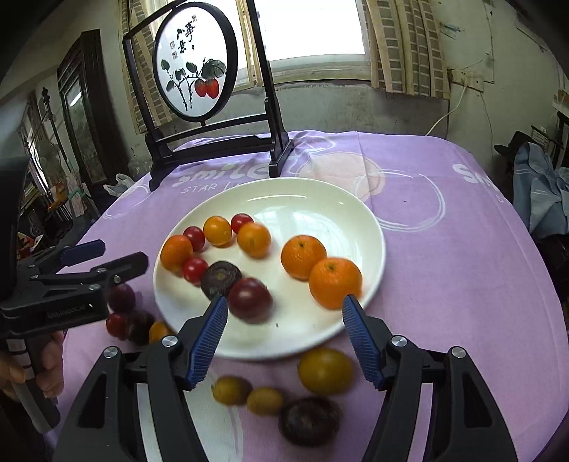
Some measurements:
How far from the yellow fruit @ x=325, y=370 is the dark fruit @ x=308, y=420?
~40 millimetres

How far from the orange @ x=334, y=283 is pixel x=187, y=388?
~131 millimetres

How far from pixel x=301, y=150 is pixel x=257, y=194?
~206 millimetres

